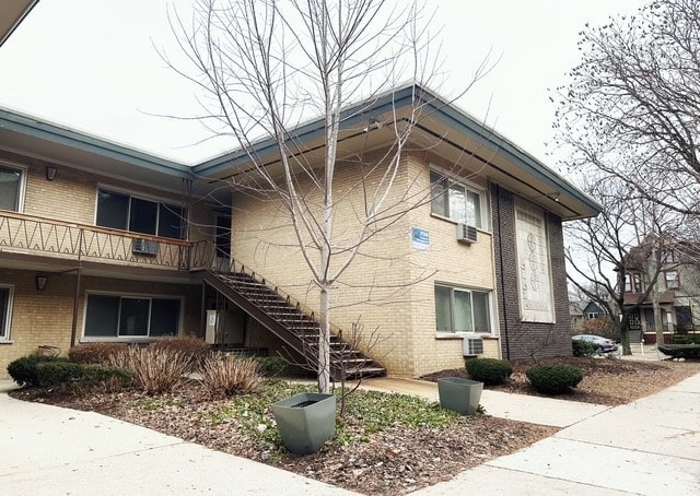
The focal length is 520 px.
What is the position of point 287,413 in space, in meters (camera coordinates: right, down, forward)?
(-0.62, 1.63, 5.13)

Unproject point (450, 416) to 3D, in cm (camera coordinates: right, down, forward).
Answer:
(136, 229, 709)

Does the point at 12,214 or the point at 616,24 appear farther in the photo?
the point at 12,214

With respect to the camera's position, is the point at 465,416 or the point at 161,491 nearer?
the point at 161,491

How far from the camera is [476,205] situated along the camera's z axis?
1534 cm

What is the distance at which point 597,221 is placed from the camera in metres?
29.9

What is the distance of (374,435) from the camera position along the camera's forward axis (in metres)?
5.88

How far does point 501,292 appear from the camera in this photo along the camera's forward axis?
15250 millimetres

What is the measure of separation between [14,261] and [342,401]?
9.06m

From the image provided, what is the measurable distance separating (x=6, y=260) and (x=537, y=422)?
36.2 feet

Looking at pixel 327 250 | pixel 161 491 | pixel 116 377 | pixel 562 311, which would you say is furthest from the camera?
pixel 562 311

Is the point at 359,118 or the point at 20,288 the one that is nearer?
the point at 359,118

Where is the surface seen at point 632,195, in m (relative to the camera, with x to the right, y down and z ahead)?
(6.97, -1.31, 12.89)

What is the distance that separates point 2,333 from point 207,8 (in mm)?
9852

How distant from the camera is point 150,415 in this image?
6977 millimetres

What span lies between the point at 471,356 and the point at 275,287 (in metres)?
5.61

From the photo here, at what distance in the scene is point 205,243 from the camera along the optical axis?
1664 cm

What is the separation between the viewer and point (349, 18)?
22.8ft

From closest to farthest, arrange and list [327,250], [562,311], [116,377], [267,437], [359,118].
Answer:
1. [267,437]
2. [327,250]
3. [116,377]
4. [359,118]
5. [562,311]

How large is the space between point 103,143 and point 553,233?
15568 millimetres

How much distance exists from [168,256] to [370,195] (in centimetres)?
666

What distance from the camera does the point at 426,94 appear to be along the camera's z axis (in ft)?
29.9

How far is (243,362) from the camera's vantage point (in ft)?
28.1
